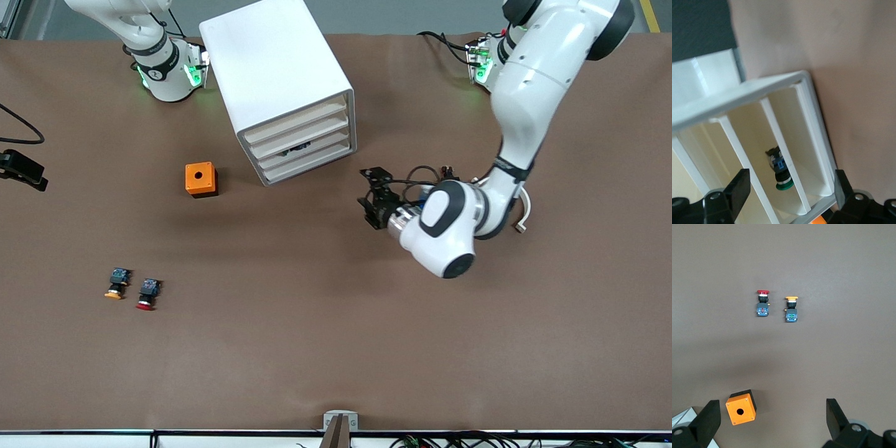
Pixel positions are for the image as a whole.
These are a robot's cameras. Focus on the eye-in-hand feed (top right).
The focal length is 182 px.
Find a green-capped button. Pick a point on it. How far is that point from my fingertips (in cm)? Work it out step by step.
Where the fingertips would meet: at (791, 182), depth: about 16.4 cm
Green-capped button: at (783, 183), depth: about 34.6 cm
Ahead = object depth - fingertip depth = 34.6 - 16.4 = 18.2 cm
Right of the fingertips: about -2.8 cm
Down from the fingertips: about 7.1 cm
Straight-line distance = sqrt(ahead^2 + right^2 + down^2) = sqrt(18.2^2 + (-2.8)^2 + 7.1^2) = 19.7 cm
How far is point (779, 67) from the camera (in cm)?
41.9
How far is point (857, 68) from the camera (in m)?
0.23
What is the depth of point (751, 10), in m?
0.43
